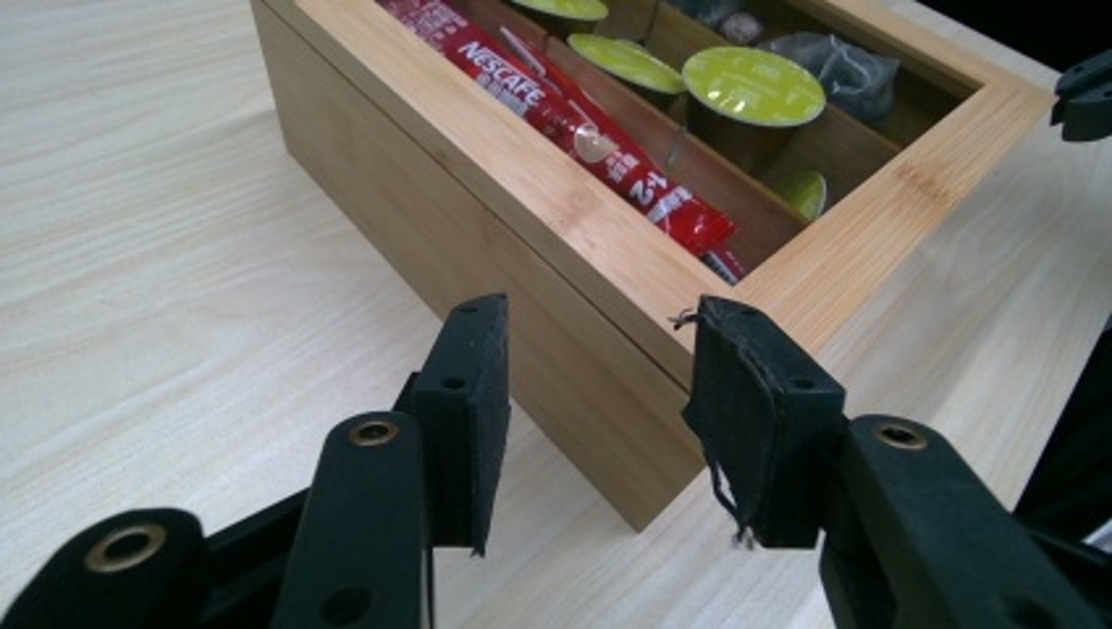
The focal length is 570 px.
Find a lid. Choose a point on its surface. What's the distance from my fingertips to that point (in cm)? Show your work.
Where the fingertips would meet: at (604, 352), depth ~ 11.4 cm
Lid: at (746, 82), depth ~ 21.0 cm
Ahead = object depth - fingertip depth = 21.0 - 11.4 = 9.6 cm
Right of the fingertips ~ 6.1 cm
Down from the fingertips ~ -9.3 cm
Distance = sqrt(ahead**2 + right**2 + down**2) = sqrt(9.6**2 + 6.1**2 + (-9.3)**2) = 14.7 cm
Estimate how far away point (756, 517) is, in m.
0.080
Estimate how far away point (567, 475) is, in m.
0.193
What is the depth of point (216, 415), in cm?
18.6
